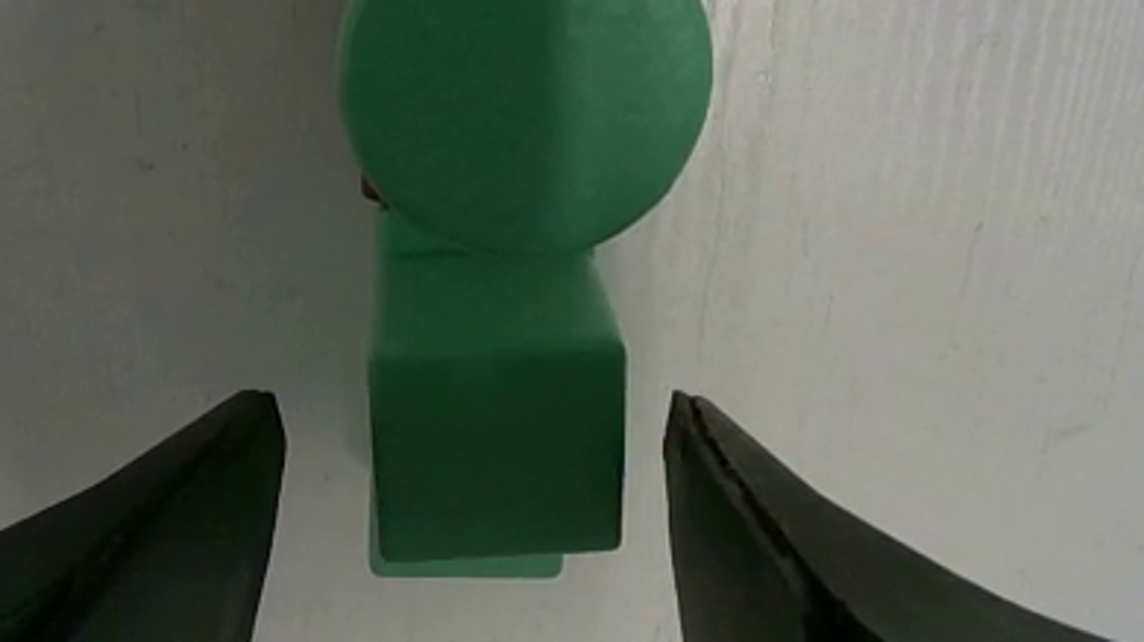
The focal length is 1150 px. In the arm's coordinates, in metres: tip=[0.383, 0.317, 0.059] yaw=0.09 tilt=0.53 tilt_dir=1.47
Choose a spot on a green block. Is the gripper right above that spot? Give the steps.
Green block: at (497, 479)
Going straight down, the gripper lands at: (471, 417)
Error right in the image ≈ 0.002 m
Error up in the image ≈ 0.001 m
Image right, in the arm's axes = (cos(yaw), sin(yaw)) = (cos(0.09), sin(0.09)) = (0.996, 0.090)
Image up, in the arm's axes = (-sin(yaw), cos(yaw)) = (-0.090, 0.996)
Move = error right × image right + error up × image up = 0.002 × (0.996, 0.090) + 0.001 × (-0.090, 0.996) = (0.002, 0.001) m
Goal = tip + move = (0.383, 0.317) + (0.002, 0.001) = (0.385, 0.318) m
Length of the move = √(0.002² + 0.001²) = 0.002 m
Lined up (within 0.02 m)? 0.002 < 0.02, so yes
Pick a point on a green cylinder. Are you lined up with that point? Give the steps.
Green cylinder: at (526, 92)
Going straight down, the gripper lands at: (471, 417)
Error right in the image ≈ 0.001 m
Error up in the image ≈ 0.052 m
Image right, in the arm's axes = (cos(yaw), sin(yaw)) = (cos(0.09), sin(0.09)) = (0.996, 0.090)
Image up, in the arm's axes = (-sin(yaw), cos(yaw)) = (-0.090, 0.996)
Move = error right × image right + error up × image up = 0.001 × (0.996, 0.090) + 0.052 × (-0.090, 0.996) = (-0.004, 0.052) m
Goal = tip + move = (0.383, 0.317) + (-0.004, 0.052) = (0.379, 0.369) m
Length of the move = √((-0.004)² + 0.052²) = 0.052 m
Lined up (within 0.02 m)? 0.052 ≥ 0.02, so no
